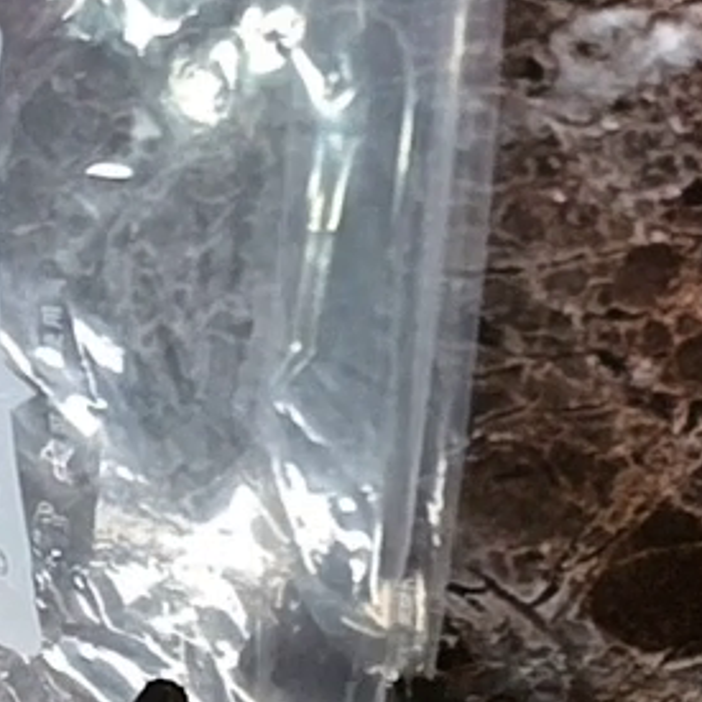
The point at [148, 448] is 0 centimetres above the work surface.
